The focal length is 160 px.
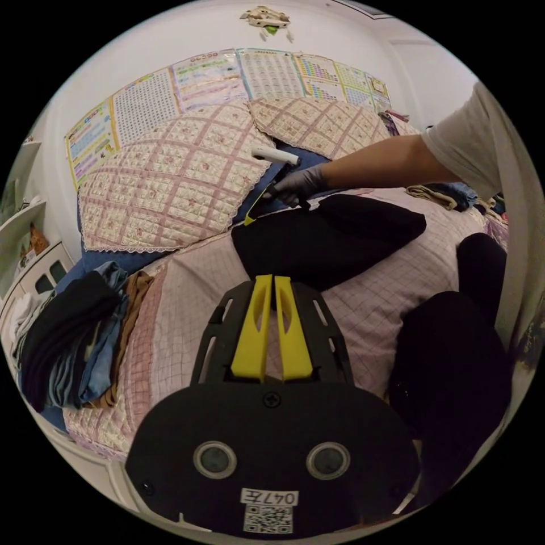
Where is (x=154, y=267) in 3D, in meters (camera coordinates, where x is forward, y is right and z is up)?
(0.755, -0.674, 0.055)

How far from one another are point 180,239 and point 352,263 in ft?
2.758

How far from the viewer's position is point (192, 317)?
1.325 ft

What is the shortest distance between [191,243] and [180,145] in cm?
60.8

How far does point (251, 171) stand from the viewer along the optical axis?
79.5 cm

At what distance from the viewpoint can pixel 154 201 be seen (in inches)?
26.41

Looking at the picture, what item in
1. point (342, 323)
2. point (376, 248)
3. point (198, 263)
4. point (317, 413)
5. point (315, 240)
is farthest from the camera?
point (198, 263)

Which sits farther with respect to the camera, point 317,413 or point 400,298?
point 400,298

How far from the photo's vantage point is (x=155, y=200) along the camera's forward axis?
0.671m

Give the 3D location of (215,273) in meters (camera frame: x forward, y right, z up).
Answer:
(0.541, -0.206, 0.011)

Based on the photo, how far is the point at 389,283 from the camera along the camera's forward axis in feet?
1.127

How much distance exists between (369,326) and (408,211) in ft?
1.918

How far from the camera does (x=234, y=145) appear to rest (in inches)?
29.20

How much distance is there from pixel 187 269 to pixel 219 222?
35.2cm

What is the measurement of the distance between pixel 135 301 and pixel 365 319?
0.814 m

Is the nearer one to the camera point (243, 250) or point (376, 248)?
point (376, 248)

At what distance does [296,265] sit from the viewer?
0.444 metres

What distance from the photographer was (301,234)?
567 millimetres

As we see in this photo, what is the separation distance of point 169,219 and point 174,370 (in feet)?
2.463

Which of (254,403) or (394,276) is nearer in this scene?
(254,403)

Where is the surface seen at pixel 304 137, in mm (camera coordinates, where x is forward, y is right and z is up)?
(850, 212, 966)

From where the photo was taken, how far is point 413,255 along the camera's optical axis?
1.312 ft

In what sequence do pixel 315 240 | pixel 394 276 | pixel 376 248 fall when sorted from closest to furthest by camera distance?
pixel 394 276 → pixel 376 248 → pixel 315 240
